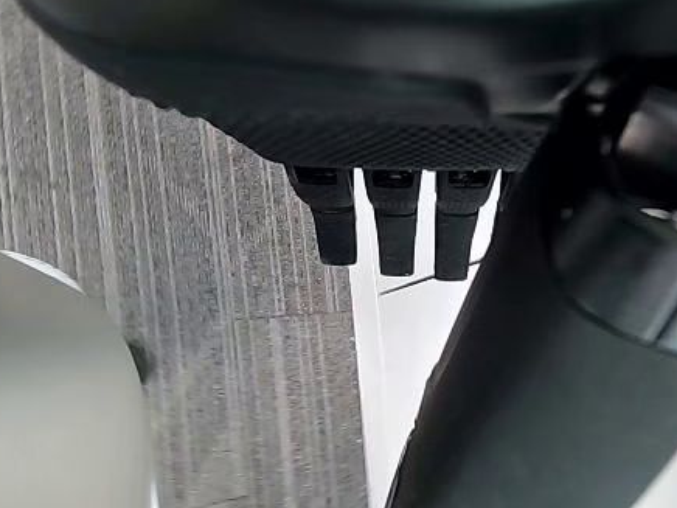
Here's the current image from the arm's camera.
### Is pixel (56, 142) nearer to the camera than pixel (590, 389), or the other way round?
pixel (590, 389)

### Is pixel (468, 176) nearer to the camera than pixel (325, 126), or the other way round?
pixel (325, 126)

### How far is pixel (218, 300) from me, looking through this camera?
roughly 59.6cm

### Find the distance between pixel (219, 263) and the camera.
roughly 60.7cm

### Depth estimate for pixel (182, 180), please.
roughly 62.1cm

